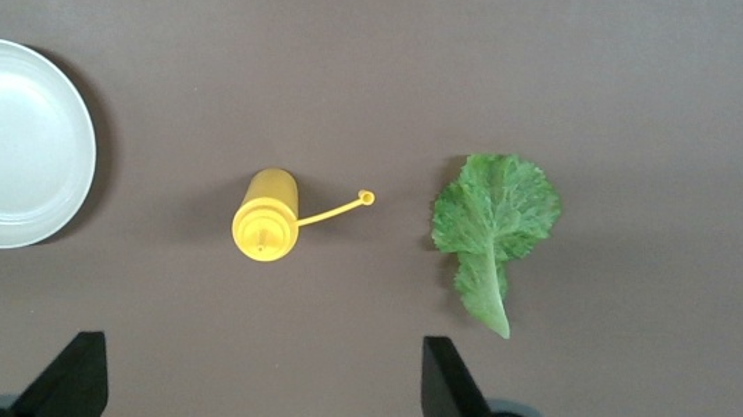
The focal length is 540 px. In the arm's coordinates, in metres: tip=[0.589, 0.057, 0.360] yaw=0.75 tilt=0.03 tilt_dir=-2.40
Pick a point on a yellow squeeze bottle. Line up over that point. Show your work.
Yellow squeeze bottle: at (264, 219)
Where the gripper would land: (299, 170)
Gap right in the picture ~ -0.021 m
Gap up in the picture ~ -0.013 m
Picture right, in the arm's axes = (cos(yaw), sin(yaw)) = (cos(0.75), sin(0.75)) = (0.732, 0.682)
Picture up, in the arm's axes = (-sin(yaw), cos(yaw)) = (-0.682, 0.732)
Move = gap right * picture right + gap up * picture up = -0.021 * (0.732, 0.682) + (-0.013) * (-0.682, 0.732) = (-0.007, -0.024) m
Goal = tip + move = (0.589, 0.057) + (-0.007, -0.024) = (0.582, 0.033) m
Length of the move = sqrt((-0.007)**2 + (-0.024)**2) = 0.025 m
Lined up before the move (within 0.02 m)? 0.025 >= 0.02, so no
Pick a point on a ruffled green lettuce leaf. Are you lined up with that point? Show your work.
Ruffled green lettuce leaf: at (492, 226)
Where the gripper would land: (299, 170)
Gap right in the picture ~ 0.181 m
Gap up in the picture ~ -0.051 m
Picture right, in the arm's axes = (cos(yaw), sin(yaw)) = (cos(0.75), sin(0.75)) = (0.732, 0.682)
Picture up, in the arm's axes = (-sin(yaw), cos(yaw)) = (-0.682, 0.732)
Move = gap right * picture right + gap up * picture up = 0.181 * (0.732, 0.682) + (-0.051) * (-0.682, 0.732) = (0.167, 0.086) m
Goal = tip + move = (0.589, 0.057) + (0.167, 0.086) = (0.756, 0.143) m
Length of the move = sqrt(0.167**2 + 0.086**2) = 0.188 m
Lined up (within 0.02 m)? 0.188 >= 0.02, so no
